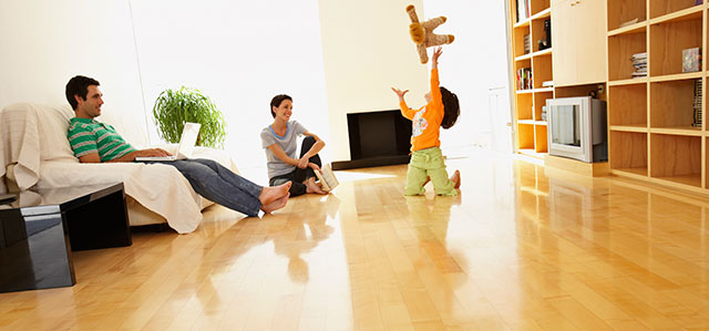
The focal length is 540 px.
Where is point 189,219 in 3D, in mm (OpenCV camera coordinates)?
(-974, 321, 3199)

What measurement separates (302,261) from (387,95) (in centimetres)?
378

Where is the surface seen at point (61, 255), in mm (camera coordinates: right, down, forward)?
(-1225, 375, 2258)

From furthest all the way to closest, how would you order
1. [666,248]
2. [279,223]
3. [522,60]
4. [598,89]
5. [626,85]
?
1. [522,60]
2. [598,89]
3. [626,85]
4. [279,223]
5. [666,248]

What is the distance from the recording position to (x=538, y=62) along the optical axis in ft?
17.6

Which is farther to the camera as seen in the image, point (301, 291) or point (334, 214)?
point (334, 214)

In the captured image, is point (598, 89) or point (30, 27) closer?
point (30, 27)

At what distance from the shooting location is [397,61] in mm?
5832

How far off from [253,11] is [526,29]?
316cm

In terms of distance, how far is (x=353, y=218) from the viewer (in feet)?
10.4

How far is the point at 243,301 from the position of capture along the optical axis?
188 centimetres

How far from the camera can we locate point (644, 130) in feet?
11.9

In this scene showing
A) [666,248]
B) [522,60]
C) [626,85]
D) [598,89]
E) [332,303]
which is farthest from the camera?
[522,60]

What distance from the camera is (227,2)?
6469 millimetres

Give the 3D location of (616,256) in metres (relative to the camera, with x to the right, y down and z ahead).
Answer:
(1.00, 0.35, 2.07)

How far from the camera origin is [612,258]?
2043 mm

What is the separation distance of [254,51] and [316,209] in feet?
11.5

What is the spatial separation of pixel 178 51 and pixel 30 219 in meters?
4.61

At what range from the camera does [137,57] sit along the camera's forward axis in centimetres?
534

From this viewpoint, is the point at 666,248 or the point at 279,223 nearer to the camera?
the point at 666,248

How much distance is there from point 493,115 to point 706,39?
3620 mm

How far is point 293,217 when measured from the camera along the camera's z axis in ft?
11.1

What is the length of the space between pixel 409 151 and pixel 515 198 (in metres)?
2.75
